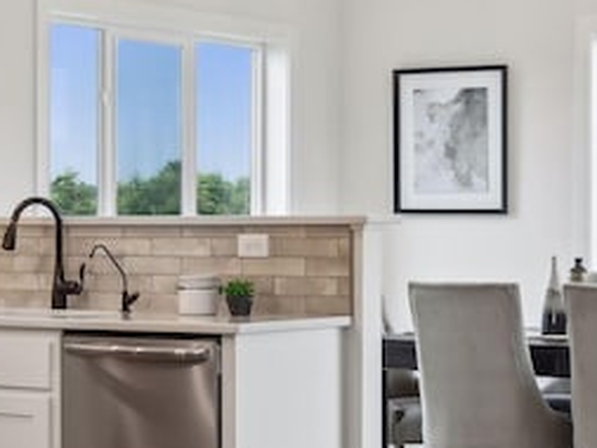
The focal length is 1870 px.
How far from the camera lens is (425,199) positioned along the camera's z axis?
9.00 meters

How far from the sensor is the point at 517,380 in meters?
6.55

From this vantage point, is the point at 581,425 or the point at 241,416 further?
the point at 581,425

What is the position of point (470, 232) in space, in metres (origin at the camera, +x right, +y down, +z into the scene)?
(0.81, 0.04, 8.86)

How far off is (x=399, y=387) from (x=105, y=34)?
6.48 ft

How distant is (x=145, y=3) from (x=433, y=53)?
1.62 meters

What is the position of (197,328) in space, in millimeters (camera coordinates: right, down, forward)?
(-295, 305, 5432)

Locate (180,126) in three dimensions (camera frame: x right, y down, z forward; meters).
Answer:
(-0.54, -0.45, 8.53)

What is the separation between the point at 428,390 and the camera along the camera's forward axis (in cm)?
669

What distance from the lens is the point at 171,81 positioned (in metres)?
8.45

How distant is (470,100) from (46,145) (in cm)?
231

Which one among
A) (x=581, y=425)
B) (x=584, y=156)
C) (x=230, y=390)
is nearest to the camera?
(x=230, y=390)

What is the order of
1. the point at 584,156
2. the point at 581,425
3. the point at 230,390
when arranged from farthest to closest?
the point at 584,156 → the point at 581,425 → the point at 230,390

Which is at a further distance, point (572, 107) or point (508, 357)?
point (572, 107)

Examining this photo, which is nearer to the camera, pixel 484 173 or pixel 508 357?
pixel 508 357

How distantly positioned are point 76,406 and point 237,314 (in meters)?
0.56

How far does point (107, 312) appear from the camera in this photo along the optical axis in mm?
6130

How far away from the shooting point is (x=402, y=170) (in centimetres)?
908

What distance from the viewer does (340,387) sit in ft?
19.2

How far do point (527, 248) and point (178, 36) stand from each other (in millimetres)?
1888

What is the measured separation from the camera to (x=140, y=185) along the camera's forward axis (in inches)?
327

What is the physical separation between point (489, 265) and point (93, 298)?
2.97 meters

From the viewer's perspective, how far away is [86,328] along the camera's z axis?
5673 mm
